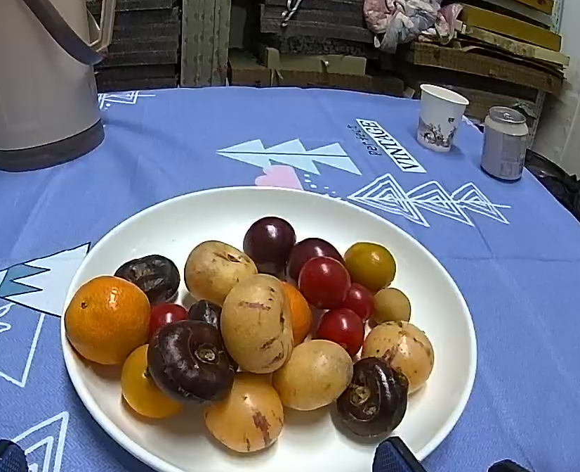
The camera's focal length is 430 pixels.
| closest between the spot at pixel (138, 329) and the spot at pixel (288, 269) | the spot at pixel (138, 329) |
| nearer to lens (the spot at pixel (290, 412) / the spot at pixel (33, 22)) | the spot at pixel (290, 412) |
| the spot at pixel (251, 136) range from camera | 549 millimetres |
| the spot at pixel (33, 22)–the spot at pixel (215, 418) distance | 435 millimetres |
